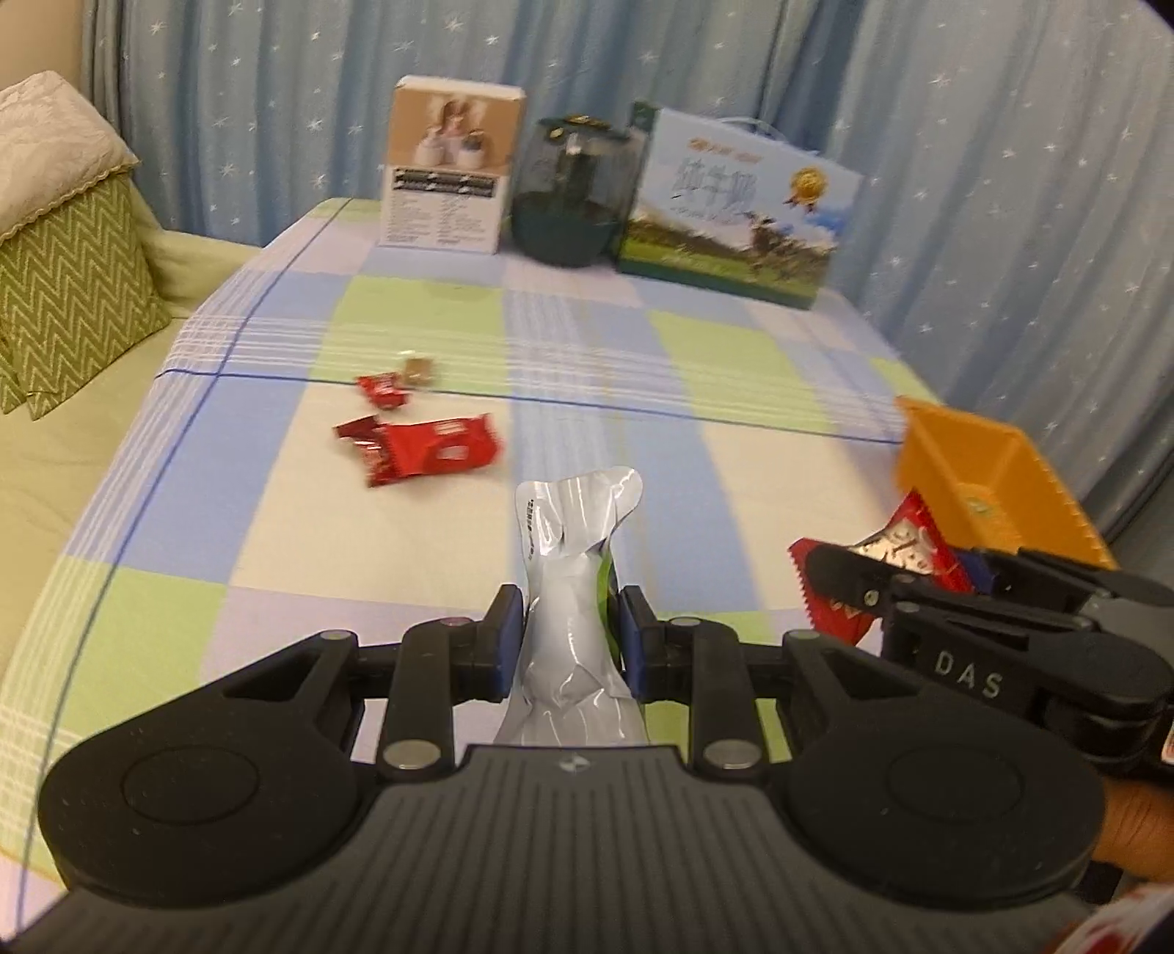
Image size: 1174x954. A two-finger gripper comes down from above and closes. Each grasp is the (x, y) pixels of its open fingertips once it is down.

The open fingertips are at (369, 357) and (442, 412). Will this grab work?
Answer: No

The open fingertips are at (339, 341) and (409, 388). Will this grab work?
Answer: No

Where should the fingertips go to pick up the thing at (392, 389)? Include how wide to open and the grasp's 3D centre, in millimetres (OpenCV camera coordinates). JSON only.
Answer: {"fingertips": [[343, 396], [418, 394]], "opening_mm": 52, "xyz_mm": [-131, -47, 358]}

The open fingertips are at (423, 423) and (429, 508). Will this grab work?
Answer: Yes

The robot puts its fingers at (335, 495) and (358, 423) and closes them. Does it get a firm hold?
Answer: No

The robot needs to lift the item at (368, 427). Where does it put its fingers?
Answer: [[410, 519], [422, 417]]

